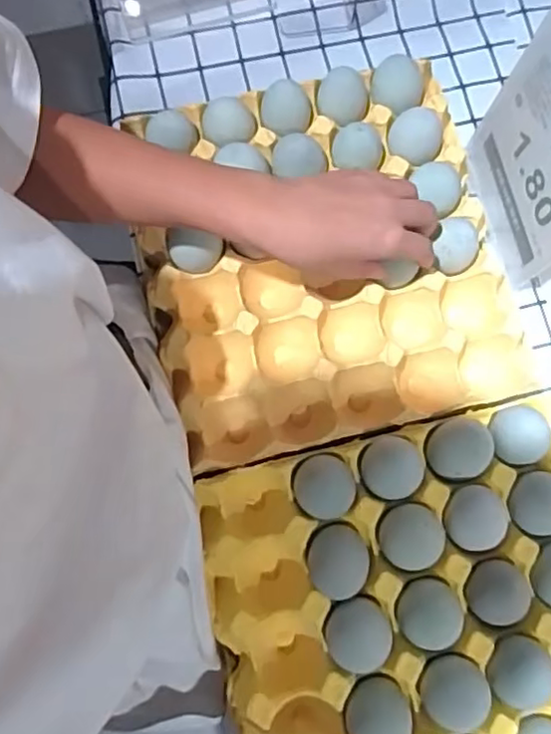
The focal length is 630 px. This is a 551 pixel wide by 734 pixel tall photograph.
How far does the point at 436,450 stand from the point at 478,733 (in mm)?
180

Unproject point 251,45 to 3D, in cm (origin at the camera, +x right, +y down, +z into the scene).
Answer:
(-2.3, -32.3, 59.4)

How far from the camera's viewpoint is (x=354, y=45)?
0.603 metres

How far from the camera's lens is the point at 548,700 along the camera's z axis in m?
0.428

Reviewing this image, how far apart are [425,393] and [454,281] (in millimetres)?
95

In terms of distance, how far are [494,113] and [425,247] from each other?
0.600ft

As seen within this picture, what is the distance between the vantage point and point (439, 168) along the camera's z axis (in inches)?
18.96

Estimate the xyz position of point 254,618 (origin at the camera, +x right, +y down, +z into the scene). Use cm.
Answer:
(-1.3, 16.2, 43.2)

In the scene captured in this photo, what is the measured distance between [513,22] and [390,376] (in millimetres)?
418

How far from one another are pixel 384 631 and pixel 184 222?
297 mm

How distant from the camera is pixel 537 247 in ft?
1.627

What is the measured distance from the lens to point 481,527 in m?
0.442

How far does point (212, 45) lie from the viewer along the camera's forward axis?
0.593 meters

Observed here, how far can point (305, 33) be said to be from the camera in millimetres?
595

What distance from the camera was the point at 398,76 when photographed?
19.64 inches

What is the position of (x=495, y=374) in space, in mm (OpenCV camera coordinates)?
(179, 2, 504)

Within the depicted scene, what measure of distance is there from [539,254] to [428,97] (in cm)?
16.1

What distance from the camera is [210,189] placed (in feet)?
1.251
